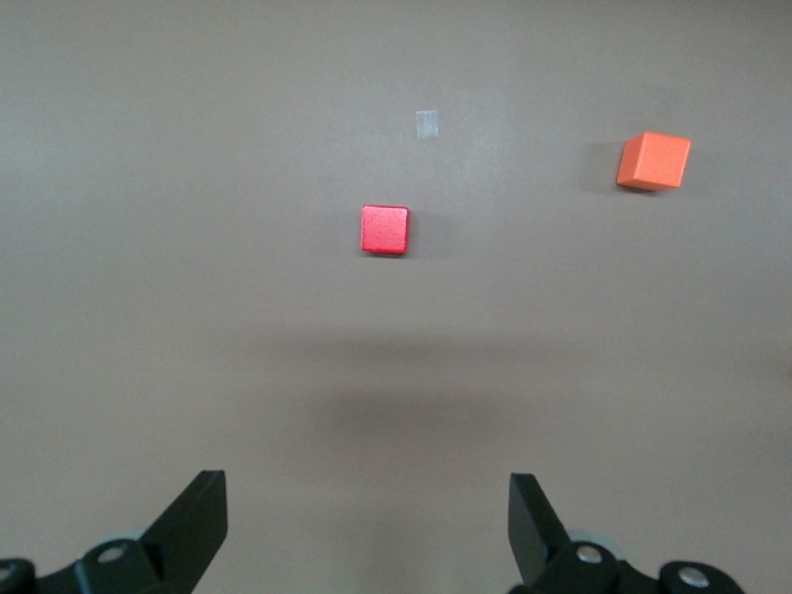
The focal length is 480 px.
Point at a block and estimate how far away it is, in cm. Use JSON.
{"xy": [652, 157], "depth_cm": 48.6}
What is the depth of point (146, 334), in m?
0.591
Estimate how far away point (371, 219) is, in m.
0.509
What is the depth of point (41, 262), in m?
0.582
